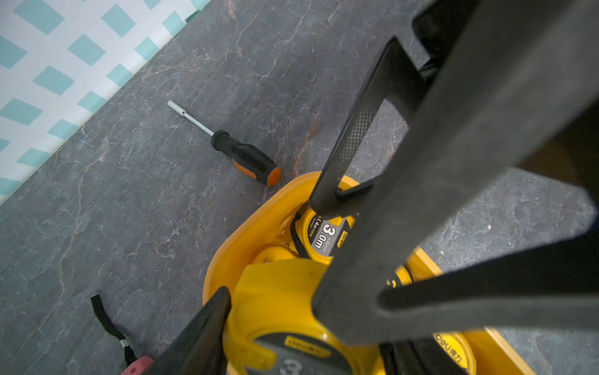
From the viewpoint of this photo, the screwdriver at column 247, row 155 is 232mm away.
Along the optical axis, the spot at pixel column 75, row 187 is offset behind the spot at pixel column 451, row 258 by 86mm.
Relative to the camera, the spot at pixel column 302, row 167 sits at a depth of 252mm.
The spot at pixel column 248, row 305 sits 73mm from the camera.
